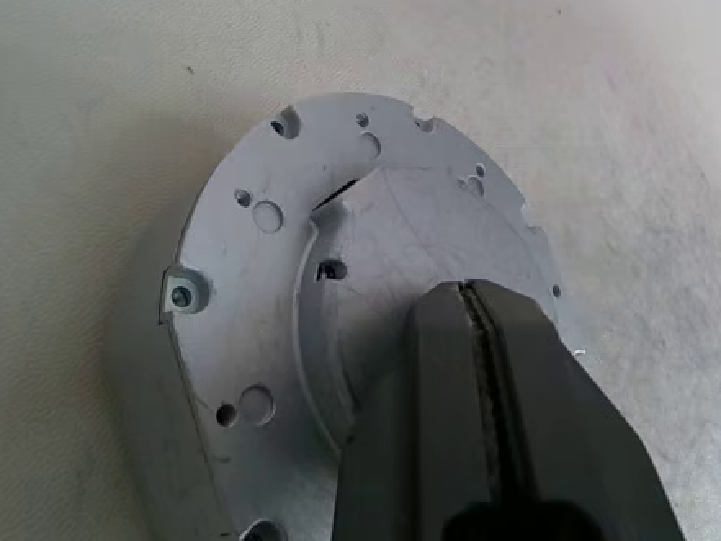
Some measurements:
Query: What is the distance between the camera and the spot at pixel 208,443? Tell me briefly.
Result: 8.9 centimeters from the camera.
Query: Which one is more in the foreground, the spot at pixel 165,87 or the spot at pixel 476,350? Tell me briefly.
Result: The spot at pixel 476,350, I think.
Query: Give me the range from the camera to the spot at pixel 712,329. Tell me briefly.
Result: 27.9 centimeters.
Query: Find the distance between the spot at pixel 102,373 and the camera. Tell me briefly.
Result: Somewhere near 12.0 centimeters.
